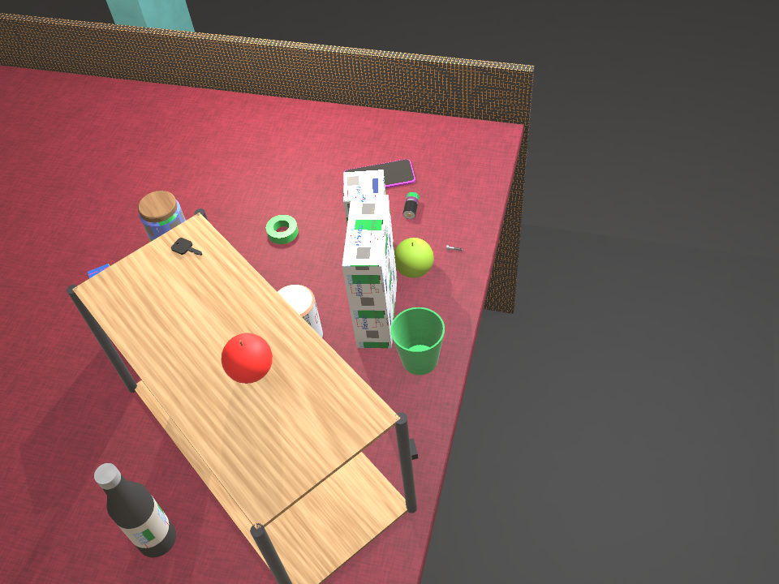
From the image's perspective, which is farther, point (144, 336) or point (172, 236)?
point (172, 236)

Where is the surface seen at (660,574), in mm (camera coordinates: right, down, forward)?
(610, 636, 1867)

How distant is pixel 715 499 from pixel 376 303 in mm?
1105

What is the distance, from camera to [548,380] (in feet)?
7.186

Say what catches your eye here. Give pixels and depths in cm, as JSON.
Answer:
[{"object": "box", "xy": [370, 270], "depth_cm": 128.5}]

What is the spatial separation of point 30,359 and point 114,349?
0.837 feet

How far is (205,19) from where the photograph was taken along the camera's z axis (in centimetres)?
329.8

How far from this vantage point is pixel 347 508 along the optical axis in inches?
50.26

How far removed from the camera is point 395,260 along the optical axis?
4.983 ft

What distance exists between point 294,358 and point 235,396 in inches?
3.66

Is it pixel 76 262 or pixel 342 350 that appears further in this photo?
pixel 76 262

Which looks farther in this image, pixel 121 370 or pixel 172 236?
pixel 121 370

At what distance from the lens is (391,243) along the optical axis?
1432 millimetres

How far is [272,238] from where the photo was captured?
63.65 inches

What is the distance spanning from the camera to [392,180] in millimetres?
1697

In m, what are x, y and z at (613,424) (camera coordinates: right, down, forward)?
(0.566, 0.336, 2.100)

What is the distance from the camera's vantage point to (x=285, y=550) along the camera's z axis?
1243 mm

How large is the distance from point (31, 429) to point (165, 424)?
234 millimetres
